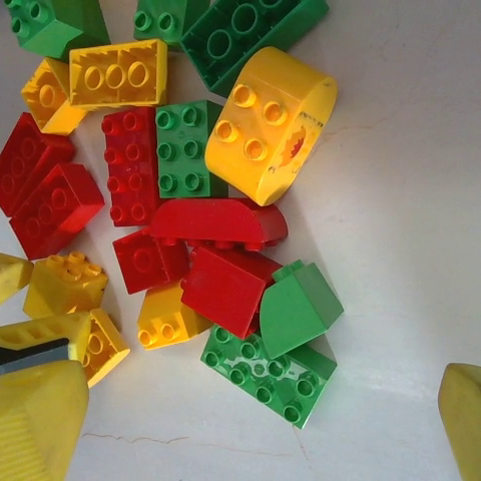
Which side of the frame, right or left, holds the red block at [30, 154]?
left
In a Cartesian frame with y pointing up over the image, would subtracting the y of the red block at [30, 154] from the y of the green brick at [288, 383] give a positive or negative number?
negative
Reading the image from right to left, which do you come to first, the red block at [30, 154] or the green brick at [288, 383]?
the green brick
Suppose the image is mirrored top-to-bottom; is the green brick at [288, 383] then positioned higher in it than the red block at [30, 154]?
yes
